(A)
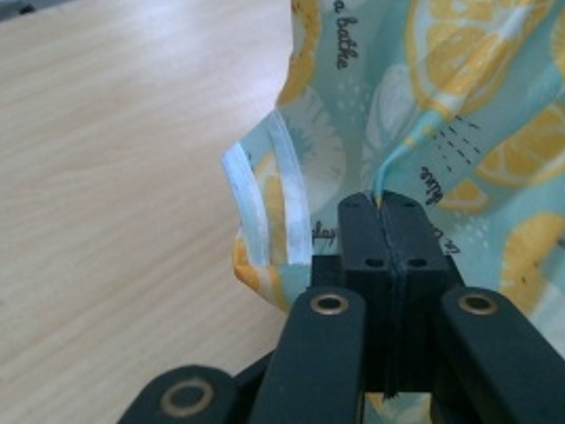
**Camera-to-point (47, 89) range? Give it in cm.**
around 36.6 centimeters

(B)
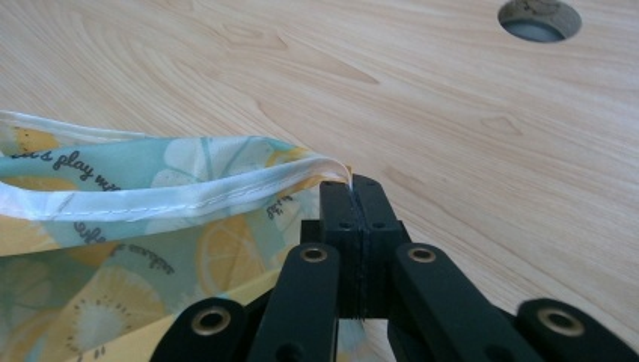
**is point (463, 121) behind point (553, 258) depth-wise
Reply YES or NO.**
YES

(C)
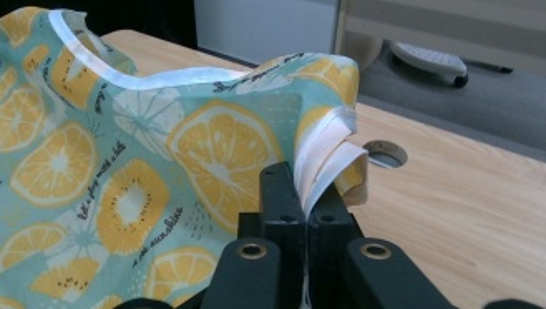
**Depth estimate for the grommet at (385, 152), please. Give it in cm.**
around 40.5 centimeters

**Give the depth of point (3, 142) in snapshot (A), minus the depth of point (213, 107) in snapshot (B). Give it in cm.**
12.2 centimeters

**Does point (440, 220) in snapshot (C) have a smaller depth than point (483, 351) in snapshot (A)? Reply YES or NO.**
NO

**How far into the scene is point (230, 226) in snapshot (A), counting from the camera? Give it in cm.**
around 26.3 centimeters

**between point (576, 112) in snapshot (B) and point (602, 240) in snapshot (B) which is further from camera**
point (576, 112) in snapshot (B)

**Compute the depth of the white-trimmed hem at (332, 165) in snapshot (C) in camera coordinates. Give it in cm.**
around 9.2 centimeters

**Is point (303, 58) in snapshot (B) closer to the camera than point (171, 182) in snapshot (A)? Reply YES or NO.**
YES

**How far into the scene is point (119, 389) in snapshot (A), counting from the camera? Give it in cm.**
around 20.7 centimeters

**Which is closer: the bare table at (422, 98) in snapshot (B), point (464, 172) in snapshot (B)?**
point (464, 172) in snapshot (B)

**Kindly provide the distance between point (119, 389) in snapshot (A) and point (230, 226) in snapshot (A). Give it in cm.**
around 9.8 centimeters

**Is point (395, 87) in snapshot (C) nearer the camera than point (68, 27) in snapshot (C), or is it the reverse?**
point (68, 27) in snapshot (C)

